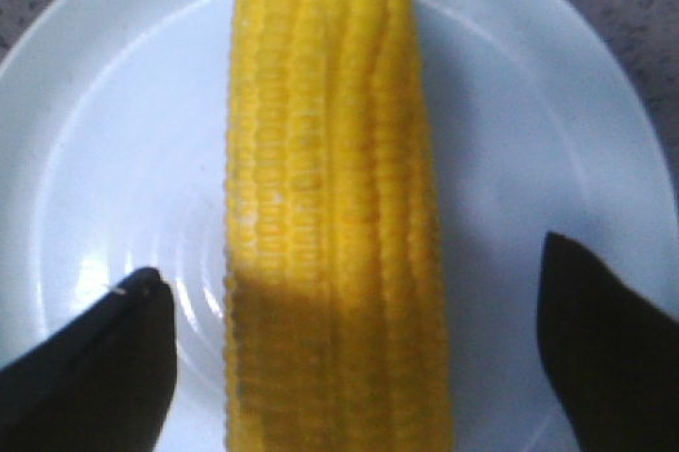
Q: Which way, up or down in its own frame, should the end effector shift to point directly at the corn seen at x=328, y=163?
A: up
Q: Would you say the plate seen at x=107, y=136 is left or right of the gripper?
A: left
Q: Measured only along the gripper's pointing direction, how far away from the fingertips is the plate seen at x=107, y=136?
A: about 6.8 centimetres
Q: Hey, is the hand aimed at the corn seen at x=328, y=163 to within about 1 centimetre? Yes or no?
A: no
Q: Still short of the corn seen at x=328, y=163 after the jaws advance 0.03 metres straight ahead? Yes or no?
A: no
